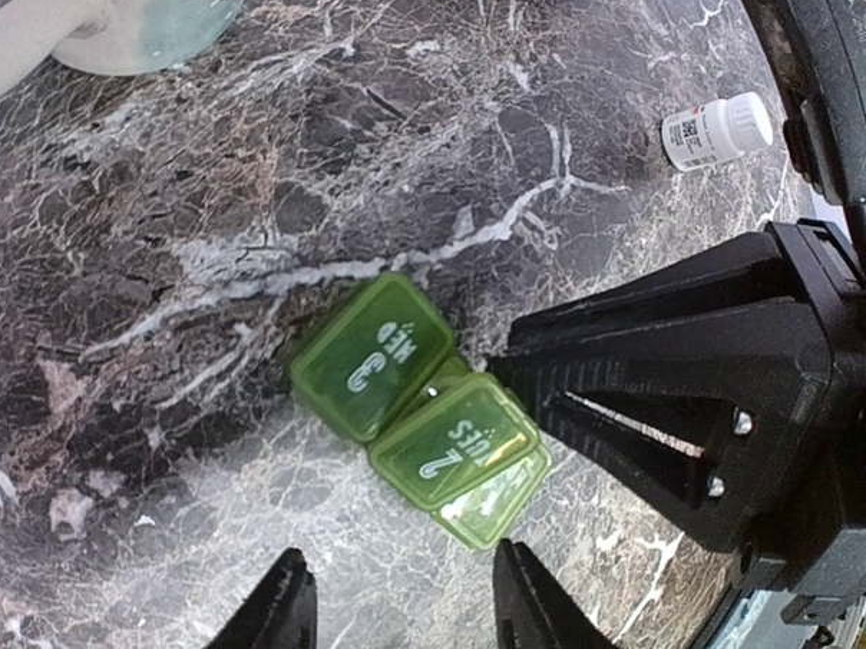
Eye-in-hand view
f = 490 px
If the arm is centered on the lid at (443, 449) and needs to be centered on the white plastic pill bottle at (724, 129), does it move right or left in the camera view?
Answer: right
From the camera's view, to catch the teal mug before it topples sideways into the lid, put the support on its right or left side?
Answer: right
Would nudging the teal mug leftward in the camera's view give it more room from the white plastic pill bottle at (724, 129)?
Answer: yes
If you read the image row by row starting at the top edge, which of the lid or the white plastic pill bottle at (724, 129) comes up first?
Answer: the white plastic pill bottle
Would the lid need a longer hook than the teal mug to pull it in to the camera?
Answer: yes
